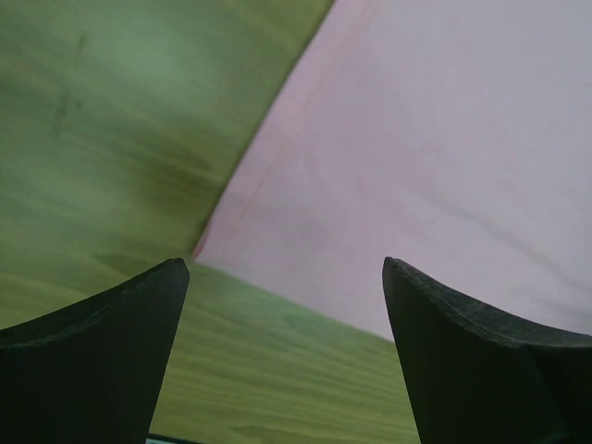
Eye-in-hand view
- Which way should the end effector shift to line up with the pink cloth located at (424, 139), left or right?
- Right
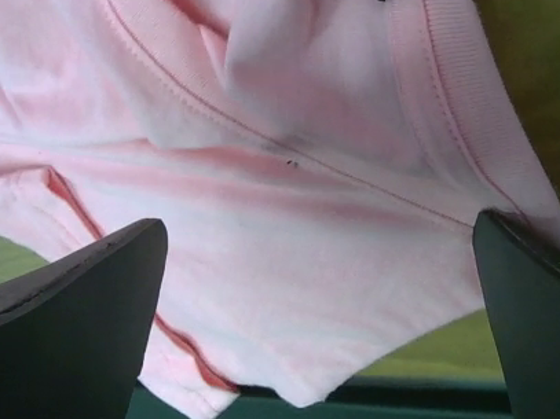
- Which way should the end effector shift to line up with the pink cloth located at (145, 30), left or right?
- Left
